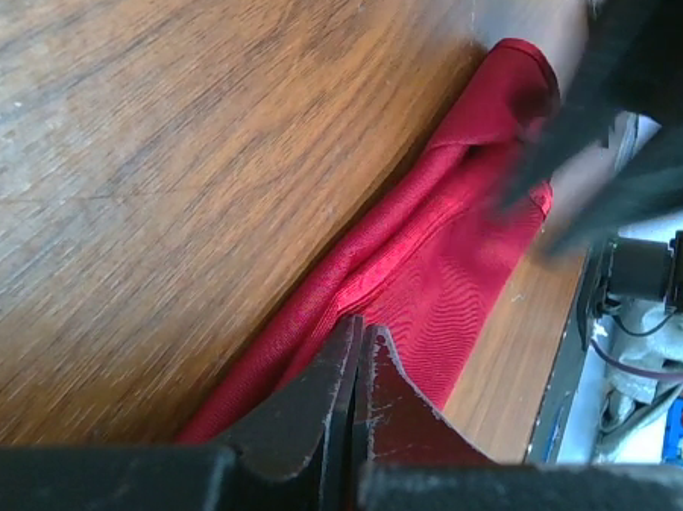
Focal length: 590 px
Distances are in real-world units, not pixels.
**How far from point (468, 304) is point (79, 34)? A rough figure will do.**
~16 cm

**How far from point (290, 267) is point (91, 158)? A rough figure will do.**
~6 cm

**How far from point (164, 246) is point (471, 55)? A rough figure will do.**
~15 cm

**For my depth test, please say which of point (468, 304) and point (79, 34) is the farther object.**
point (468, 304)

**Which object, point (471, 55) or point (164, 246), has more distance to the camera?**
point (471, 55)

**i need the depth for point (290, 267)
A rough figure will do.**
~13 cm

**Looking at this photo, is point (91, 158) farther from the camera than point (463, 64)? Reply YES or NO.**
NO

